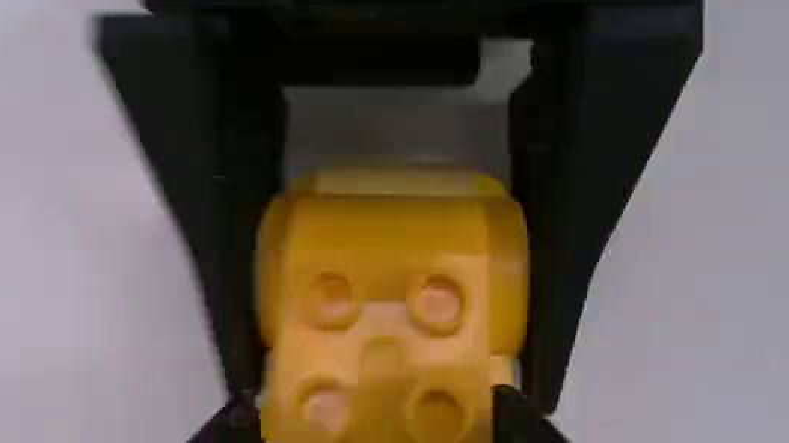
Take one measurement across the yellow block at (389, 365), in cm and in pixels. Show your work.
Actual size: about 4.0 cm
Endpoints: (268, 365), (512, 367)
Size in pixels = sqrt((512 - 268)^2 + (367 - 365)^2) = 244 px
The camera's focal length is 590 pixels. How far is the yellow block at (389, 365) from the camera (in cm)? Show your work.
Distance = focal length * actual size / size in pixels = 590 * 4.0 / 244 = 9.7 cm
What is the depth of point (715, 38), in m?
0.17
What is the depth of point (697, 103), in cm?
16.1
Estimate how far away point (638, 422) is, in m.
0.13
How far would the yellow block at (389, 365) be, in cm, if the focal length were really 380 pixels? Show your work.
Distance = focal length * actual size / size in pixels = 380 * 4.0 / 244 = 6.2 cm
